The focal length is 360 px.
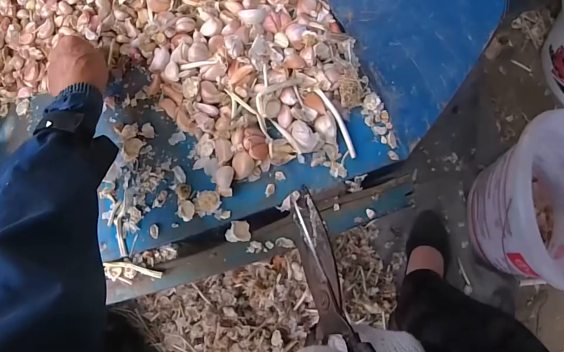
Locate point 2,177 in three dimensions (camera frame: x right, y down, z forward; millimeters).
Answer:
(-218, -2, 223)

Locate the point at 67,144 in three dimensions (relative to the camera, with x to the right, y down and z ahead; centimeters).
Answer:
(-17.8, -3.0, 26.4)

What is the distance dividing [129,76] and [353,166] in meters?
0.29

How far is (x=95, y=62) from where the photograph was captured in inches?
13.28

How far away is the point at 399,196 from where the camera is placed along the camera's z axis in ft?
1.19

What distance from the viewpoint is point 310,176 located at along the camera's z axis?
14.36 inches

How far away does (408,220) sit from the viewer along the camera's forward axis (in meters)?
0.71

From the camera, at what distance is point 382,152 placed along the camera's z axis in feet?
1.21

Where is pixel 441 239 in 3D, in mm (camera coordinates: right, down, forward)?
(344, 122, 700)

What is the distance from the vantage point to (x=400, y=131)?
361 mm

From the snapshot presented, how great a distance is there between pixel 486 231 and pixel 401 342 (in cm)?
52.5

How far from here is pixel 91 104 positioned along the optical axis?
0.999ft

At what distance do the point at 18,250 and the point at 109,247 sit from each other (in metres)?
0.19

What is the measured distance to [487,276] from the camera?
2.176 feet

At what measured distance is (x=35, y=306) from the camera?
16.4 cm
